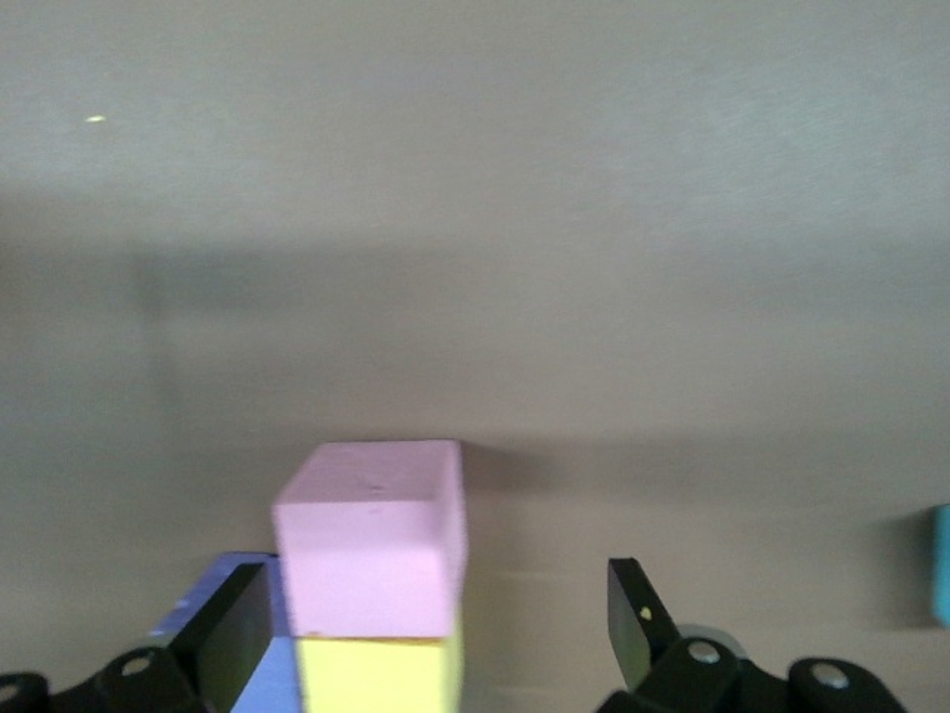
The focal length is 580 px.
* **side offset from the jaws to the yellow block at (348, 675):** left 39 millimetres
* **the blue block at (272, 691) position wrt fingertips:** left 74 millimetres; down 86 millimetres; forward 64 millimetres
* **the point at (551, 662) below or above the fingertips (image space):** below
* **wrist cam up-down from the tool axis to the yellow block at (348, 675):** down 67 millimetres
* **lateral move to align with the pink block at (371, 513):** left 27 millimetres
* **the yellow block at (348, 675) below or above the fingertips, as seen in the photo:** below
